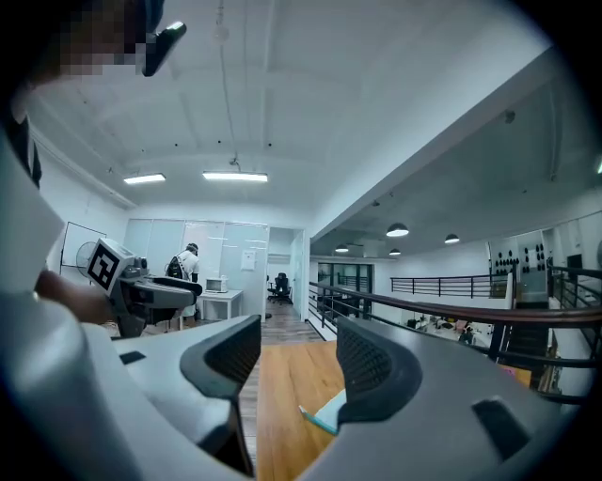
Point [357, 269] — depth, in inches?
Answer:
It's 274 inches away.
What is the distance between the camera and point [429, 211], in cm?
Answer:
Point [429, 211] sits about 386 centimetres away.
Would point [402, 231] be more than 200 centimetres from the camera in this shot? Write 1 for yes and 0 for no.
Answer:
1
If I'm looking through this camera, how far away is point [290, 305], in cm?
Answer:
Roughly 463 centimetres from the viewpoint.
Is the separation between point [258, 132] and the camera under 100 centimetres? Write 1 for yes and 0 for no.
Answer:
0
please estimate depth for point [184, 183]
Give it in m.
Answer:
Point [184, 183] sits about 2.96 metres away.
